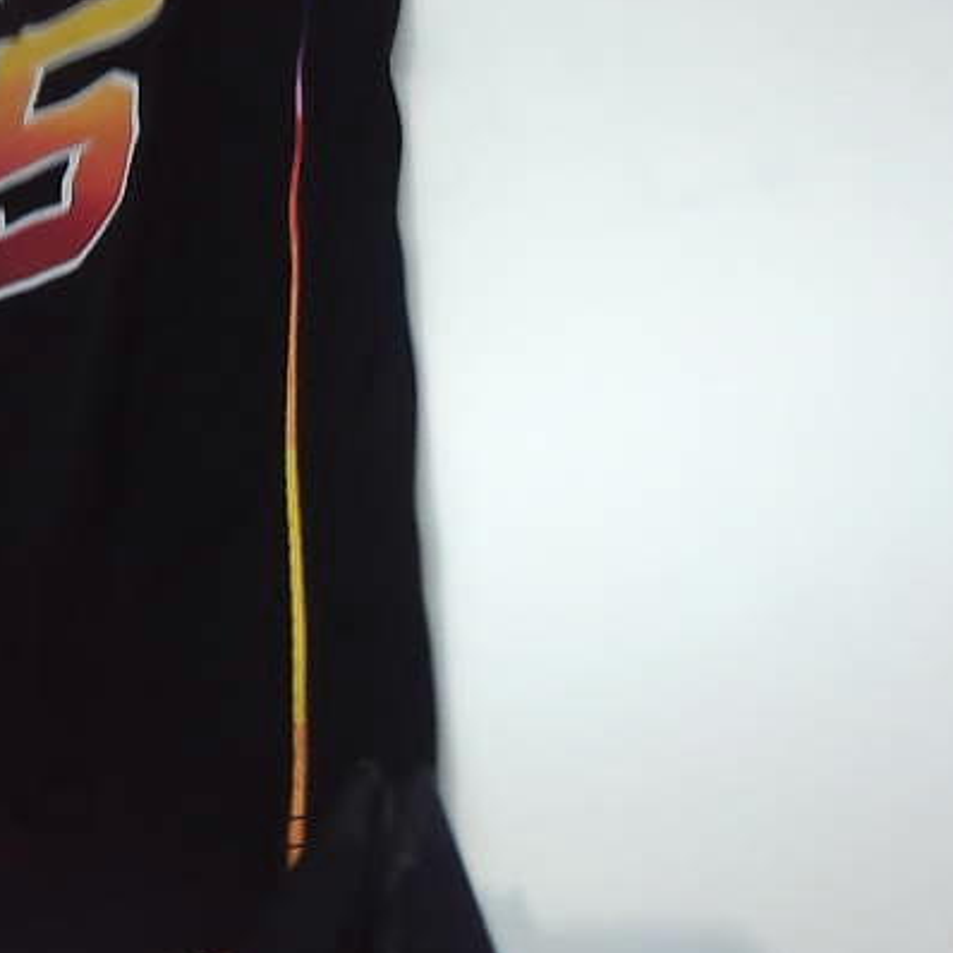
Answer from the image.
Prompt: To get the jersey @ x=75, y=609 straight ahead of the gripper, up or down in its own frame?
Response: It's down.

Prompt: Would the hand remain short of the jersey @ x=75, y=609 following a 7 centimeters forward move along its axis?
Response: yep

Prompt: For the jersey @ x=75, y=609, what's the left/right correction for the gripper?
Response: From here, 10.9 centimeters to the left.

